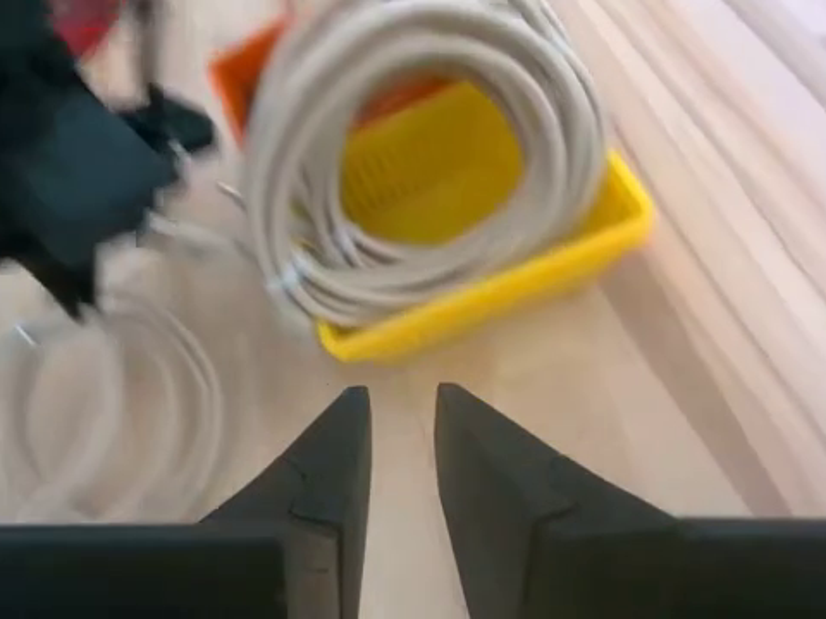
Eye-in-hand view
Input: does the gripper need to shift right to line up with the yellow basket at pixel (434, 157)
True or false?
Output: true
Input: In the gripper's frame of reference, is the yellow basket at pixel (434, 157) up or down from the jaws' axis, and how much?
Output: You'd move 27 millimeters up.
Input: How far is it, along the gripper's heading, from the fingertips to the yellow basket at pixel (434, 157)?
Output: 238 millimeters ahead.
